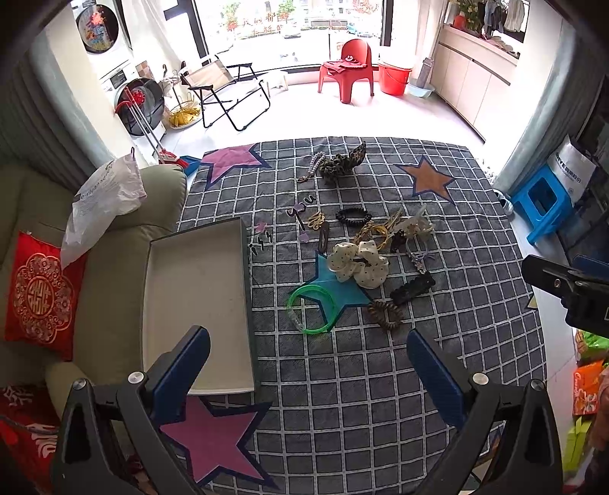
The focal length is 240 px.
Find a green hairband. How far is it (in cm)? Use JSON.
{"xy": [303, 289], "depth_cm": 37.6}
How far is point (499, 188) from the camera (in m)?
1.11
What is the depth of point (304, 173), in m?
0.50
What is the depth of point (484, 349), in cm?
30.3
